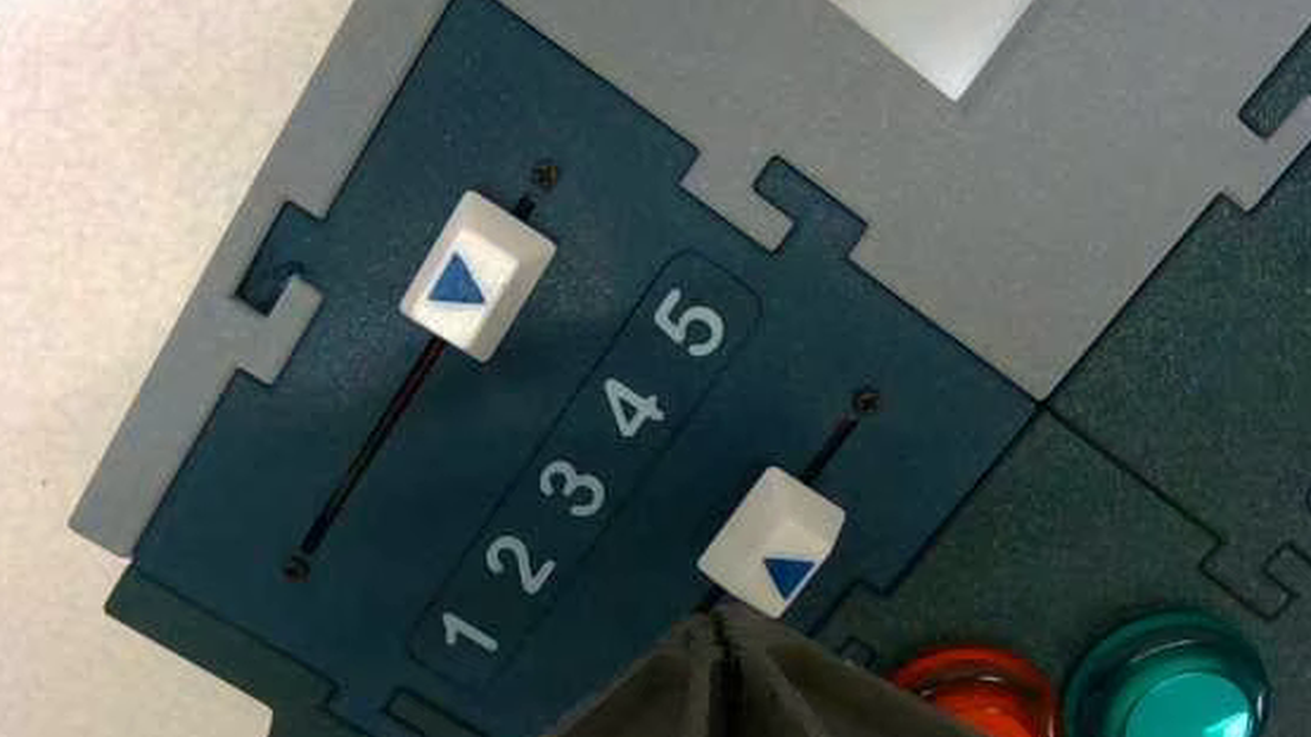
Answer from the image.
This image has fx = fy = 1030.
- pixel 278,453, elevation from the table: 8.8 cm
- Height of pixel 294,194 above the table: 8.7 cm
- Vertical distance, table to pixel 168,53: 0.0 cm
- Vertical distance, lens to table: 23.3 cm
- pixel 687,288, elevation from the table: 8.8 cm
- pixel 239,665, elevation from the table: 8.8 cm
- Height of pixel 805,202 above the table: 8.7 cm
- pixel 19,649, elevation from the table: 0.0 cm
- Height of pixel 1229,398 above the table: 8.8 cm
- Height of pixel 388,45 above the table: 8.7 cm
